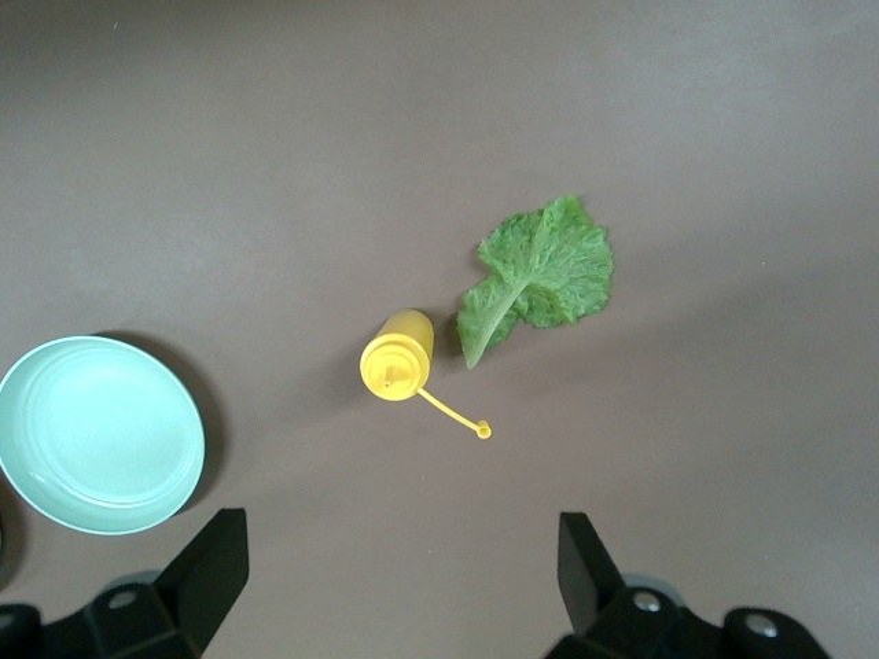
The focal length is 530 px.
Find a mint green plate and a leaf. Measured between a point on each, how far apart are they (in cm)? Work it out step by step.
Mint green plate: pixel (102, 435), depth ≈ 51.5 cm
Leaf: pixel (551, 257), depth ≈ 47.0 cm
Difference across the image ≈ 46.1 cm
Depth difference = 51.5 − 47.0 = 4.5 cm
Total distance = √(difference across the image² + depth difference²) = √(46.1² + 4.5²) = 46.3 cm
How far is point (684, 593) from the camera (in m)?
0.554
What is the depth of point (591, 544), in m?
0.127
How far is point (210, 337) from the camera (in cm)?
50.2
